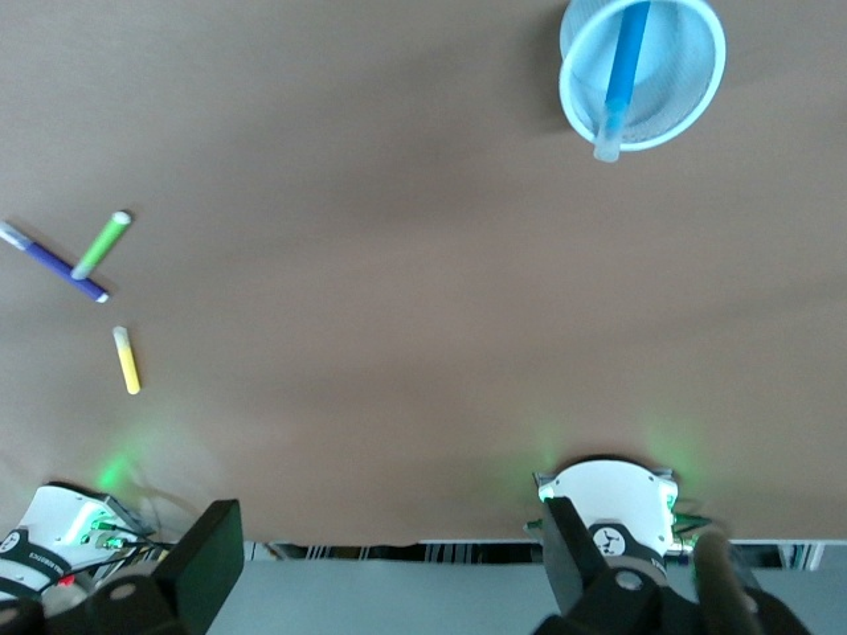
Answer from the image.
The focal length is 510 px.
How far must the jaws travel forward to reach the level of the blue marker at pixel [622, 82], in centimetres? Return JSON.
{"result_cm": 17.9}
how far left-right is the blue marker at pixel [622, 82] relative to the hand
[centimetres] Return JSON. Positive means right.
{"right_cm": 13.6}
